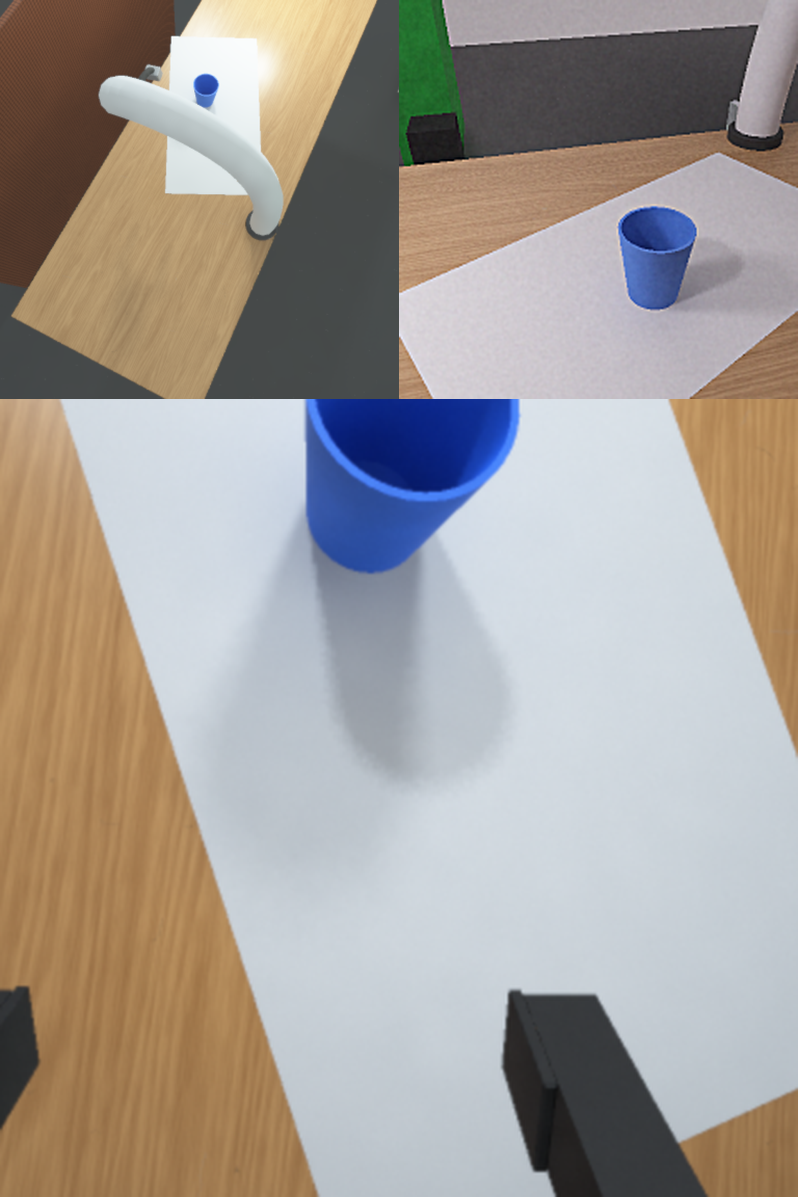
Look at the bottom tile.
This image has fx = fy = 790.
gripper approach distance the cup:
26 centimeters
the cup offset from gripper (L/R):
3 centimeters right
